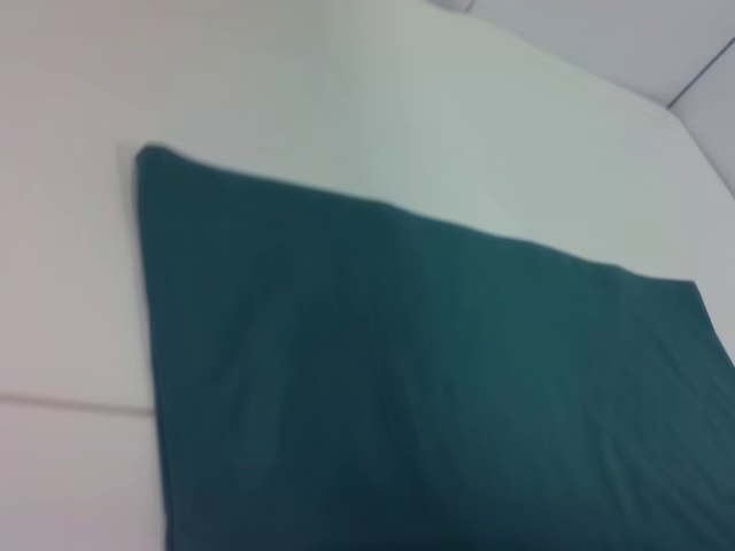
In this image, the depth of pixel (272, 77) is roughly 539 millimetres.
From the look of it, pixel (153, 331) is 339 millimetres from the camera.
Looking through the camera, pixel (405, 185) is about 539 millimetres away.
For pixel (311, 327) versus pixel (191, 37), closer to the camera is pixel (311, 327).
Of pixel (688, 357) and pixel (121, 189), the one in front from the camera's view is pixel (121, 189).
